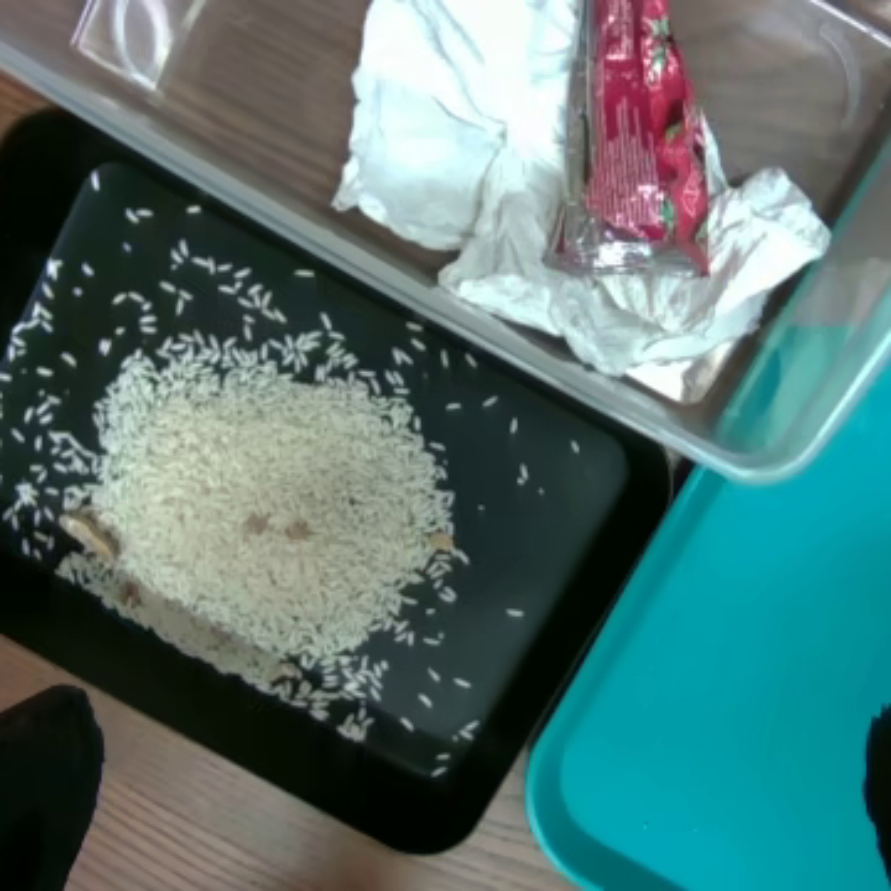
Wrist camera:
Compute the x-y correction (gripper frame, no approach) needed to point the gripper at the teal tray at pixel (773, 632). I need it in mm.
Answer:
115 millimeters to the right, 138 millimeters down.
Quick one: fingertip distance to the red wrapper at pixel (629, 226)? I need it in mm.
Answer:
199 millimeters.
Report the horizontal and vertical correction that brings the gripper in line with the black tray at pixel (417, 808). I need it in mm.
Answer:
29 millimeters to the left, 207 millimeters down.
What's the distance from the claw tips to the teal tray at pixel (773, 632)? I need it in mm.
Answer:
260 millimeters.
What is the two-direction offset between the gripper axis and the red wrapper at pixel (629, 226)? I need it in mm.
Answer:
45 millimeters to the right, 23 millimeters up.
